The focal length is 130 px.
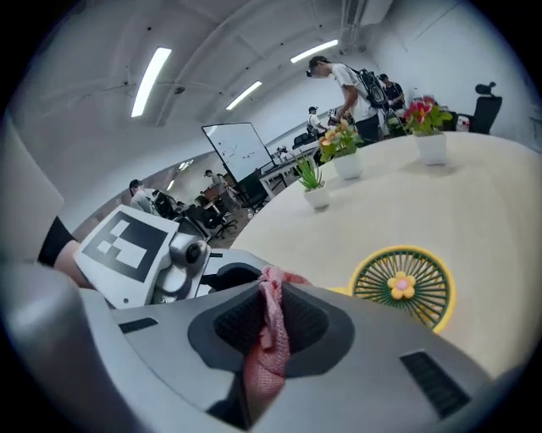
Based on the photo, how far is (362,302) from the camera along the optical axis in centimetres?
6.2

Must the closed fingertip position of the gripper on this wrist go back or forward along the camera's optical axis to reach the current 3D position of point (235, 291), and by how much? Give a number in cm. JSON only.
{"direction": "back", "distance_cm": 2.2}

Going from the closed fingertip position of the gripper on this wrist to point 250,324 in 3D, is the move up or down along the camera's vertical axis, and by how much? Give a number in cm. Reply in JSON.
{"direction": "down", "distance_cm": 2.6}

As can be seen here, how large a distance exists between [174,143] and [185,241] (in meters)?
4.73

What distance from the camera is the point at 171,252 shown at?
87 mm

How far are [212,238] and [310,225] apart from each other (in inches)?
141.30

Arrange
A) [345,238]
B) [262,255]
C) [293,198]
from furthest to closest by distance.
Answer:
[293,198] → [262,255] → [345,238]

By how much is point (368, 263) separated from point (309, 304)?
6.5 centimetres

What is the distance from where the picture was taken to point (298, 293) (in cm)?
8.4

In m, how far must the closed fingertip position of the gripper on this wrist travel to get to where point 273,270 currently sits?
0.01

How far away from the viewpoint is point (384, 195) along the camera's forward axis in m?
0.19

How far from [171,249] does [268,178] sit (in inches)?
74.35

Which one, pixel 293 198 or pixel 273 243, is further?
pixel 293 198

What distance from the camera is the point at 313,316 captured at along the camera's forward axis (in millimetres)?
64

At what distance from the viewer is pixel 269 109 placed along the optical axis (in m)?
3.77

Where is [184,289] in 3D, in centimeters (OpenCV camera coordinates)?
(-7.4, 5.8, 8.5)

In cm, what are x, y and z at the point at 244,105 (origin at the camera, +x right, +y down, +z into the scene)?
(-112.1, -433.3, 384.5)

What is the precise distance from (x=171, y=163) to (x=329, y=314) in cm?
444.3

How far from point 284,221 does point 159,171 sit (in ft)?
13.52

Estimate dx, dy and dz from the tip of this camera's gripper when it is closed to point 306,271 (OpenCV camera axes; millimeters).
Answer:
(52, 18, 58)

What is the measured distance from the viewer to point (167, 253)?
0.272 feet

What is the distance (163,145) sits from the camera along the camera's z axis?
2.69m

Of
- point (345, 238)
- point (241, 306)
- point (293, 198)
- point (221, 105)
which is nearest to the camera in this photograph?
point (241, 306)

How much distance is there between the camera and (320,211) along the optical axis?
27.4 centimetres

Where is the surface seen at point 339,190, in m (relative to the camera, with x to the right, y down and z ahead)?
(0.167, -0.073, 0.303)

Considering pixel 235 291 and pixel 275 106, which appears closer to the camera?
pixel 235 291

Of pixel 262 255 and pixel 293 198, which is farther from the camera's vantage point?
pixel 293 198
